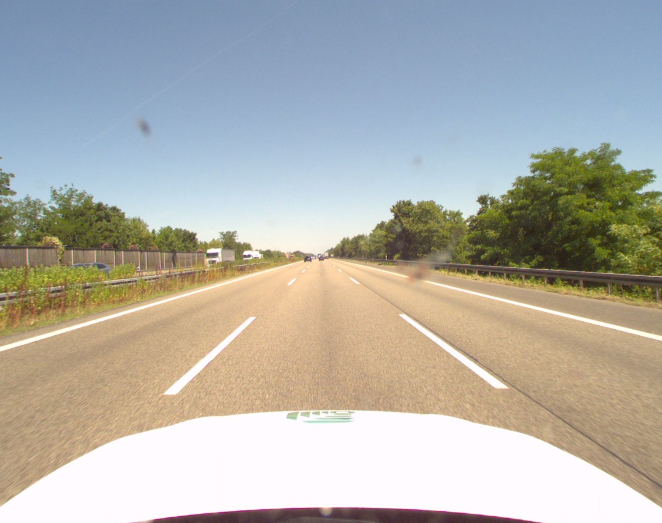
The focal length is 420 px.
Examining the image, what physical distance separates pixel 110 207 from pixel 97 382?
226 ft

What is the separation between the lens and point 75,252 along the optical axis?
48.1 metres

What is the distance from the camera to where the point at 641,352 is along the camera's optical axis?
6.52 meters

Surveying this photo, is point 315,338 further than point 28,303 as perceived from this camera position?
No

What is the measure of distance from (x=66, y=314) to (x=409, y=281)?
17246 mm

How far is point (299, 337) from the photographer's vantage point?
26.3 feet

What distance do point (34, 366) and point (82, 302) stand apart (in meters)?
7.88

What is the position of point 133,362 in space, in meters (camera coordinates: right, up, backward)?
(-2.96, -1.48, -6.22)

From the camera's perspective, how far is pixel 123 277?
694 inches

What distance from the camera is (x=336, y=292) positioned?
1710cm

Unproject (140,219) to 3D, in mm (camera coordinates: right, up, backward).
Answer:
(-34601, 7511, -74780)

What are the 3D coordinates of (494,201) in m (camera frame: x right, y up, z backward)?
(13.90, 5.10, -36.69)

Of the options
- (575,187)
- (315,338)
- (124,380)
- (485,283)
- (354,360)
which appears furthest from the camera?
(575,187)

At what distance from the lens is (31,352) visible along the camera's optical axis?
7.03 metres

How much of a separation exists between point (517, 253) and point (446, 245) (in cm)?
1655

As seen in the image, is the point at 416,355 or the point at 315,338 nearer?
the point at 416,355

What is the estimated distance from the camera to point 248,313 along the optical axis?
11.3m

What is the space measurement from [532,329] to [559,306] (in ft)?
14.1

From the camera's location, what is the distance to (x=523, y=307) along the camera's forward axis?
12000mm

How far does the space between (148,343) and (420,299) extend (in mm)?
9159

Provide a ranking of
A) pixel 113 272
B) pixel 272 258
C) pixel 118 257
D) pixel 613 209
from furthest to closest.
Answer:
pixel 272 258 → pixel 118 257 → pixel 613 209 → pixel 113 272

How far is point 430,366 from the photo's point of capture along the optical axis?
582 cm

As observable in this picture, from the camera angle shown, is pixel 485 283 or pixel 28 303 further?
pixel 485 283
